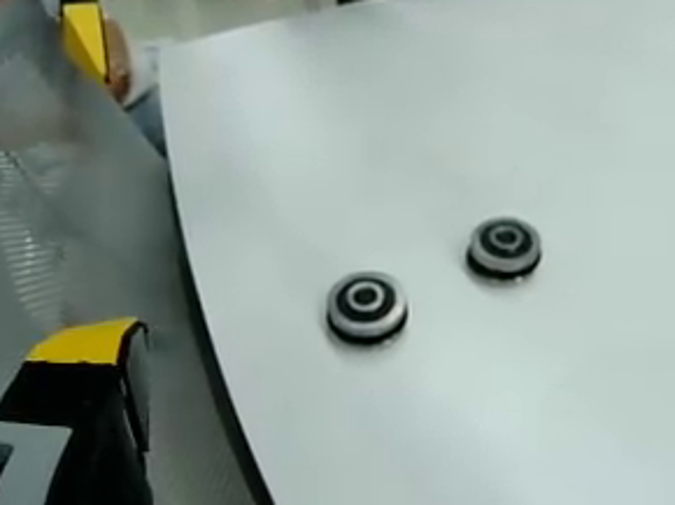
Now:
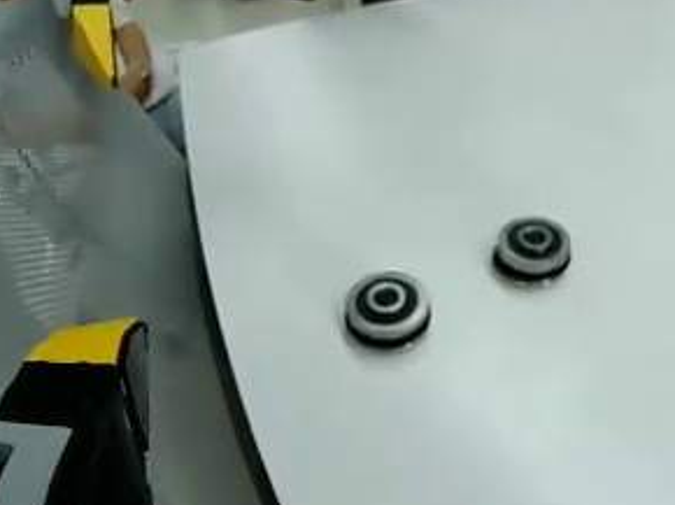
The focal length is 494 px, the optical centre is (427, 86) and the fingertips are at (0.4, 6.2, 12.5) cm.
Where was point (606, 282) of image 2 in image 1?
[579, 279]
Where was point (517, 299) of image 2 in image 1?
[491, 297]
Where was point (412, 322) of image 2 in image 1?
[390, 320]
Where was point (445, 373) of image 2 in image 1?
[423, 370]
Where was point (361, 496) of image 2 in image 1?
[348, 488]
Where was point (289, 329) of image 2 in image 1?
[273, 327]
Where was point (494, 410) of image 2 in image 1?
[471, 404]
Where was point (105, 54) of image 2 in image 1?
[97, 53]
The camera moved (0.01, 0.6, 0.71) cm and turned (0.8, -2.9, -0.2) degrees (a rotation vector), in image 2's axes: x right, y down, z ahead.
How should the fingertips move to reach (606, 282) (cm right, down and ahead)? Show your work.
Match in image 1: (579, 279)
Lens distortion: too large to triangulate
Depth ≈ 24.8 cm
Right of the camera ≈ 10.0 cm
Down from the camera ≈ 11.0 cm
From the fingertips = (right, down, depth) - fingertips = (10.0, 11.0, 24.8) - (0.4, 6.2, 12.5) = (9.6, 4.8, 12.3) cm
Is that point where the fingertips would close? no
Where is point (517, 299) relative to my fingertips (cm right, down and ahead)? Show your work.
Match in image 1: (491, 297)
Lens distortion: too large to triangulate
Depth ≈ 24.4 cm
Right of the camera ≈ 4.9 cm
Down from the camera ≈ 11.4 cm
From the fingertips = (right, down, depth) - fingertips = (4.9, 11.4, 24.4) - (0.4, 6.2, 12.5) = (4.5, 5.2, 11.9) cm
Is that point where the fingertips would close? no
